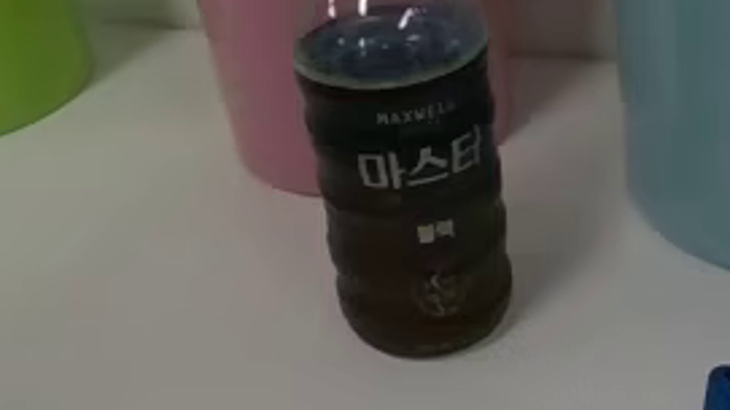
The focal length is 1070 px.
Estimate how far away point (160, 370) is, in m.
0.42
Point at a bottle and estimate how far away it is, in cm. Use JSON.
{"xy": [400, 114], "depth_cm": 34.8}
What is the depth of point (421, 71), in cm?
34.5
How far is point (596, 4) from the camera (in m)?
0.58
